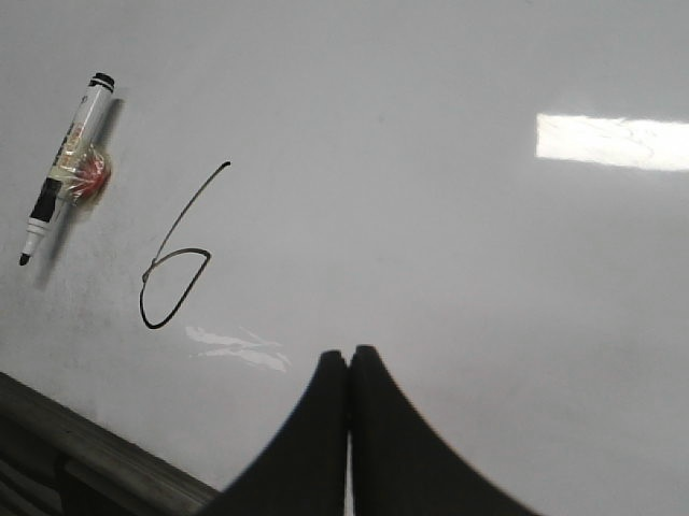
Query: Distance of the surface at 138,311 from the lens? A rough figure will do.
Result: About 32 cm from the camera.
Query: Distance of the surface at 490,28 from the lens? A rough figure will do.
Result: About 27 cm from the camera.
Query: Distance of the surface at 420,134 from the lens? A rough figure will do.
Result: About 27 cm from the camera.
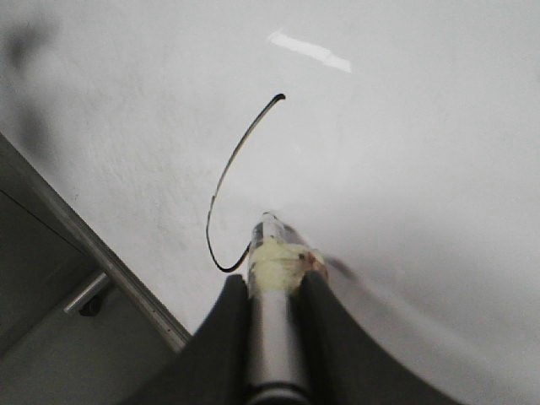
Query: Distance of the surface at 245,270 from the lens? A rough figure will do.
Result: About 22 cm from the camera.
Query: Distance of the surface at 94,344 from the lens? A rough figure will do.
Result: About 134 cm from the camera.
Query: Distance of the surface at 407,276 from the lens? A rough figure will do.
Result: About 16 cm from the camera.
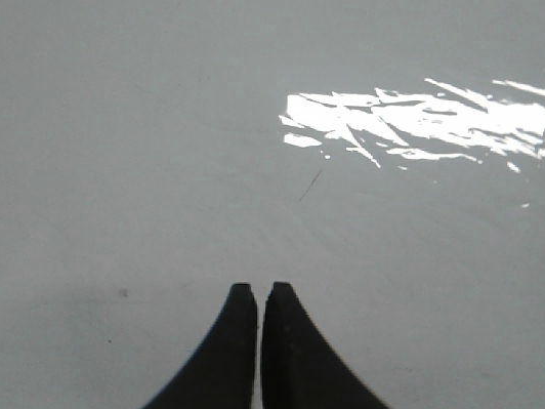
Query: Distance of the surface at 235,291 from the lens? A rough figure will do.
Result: About 11 cm from the camera.
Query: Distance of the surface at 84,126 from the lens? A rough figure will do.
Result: About 22 cm from the camera.
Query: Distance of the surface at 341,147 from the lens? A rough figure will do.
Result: About 22 cm from the camera.
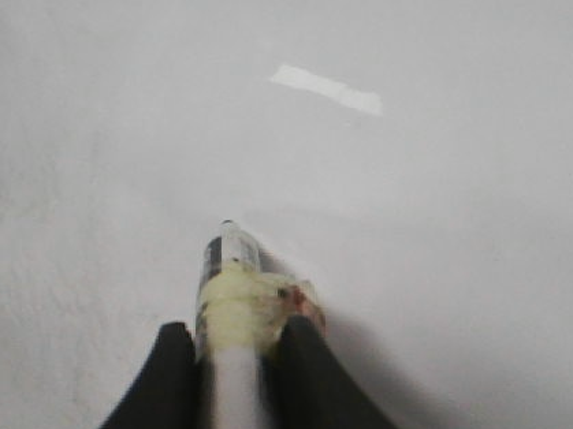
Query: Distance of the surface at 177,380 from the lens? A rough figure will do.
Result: About 9 cm from the camera.
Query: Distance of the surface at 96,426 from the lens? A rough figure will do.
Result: About 28 cm from the camera.
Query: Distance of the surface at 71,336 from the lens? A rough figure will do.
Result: About 29 cm from the camera.
